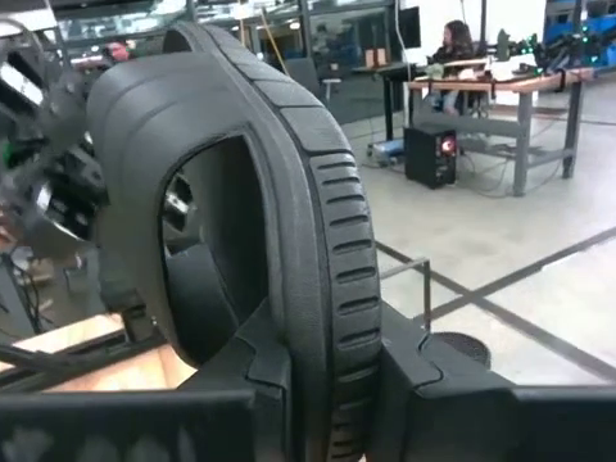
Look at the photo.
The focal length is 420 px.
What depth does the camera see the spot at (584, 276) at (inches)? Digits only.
88.0
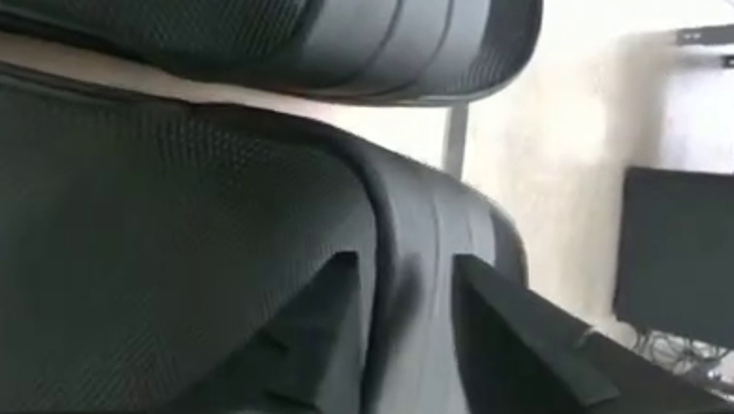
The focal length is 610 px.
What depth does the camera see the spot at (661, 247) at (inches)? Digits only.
88.6
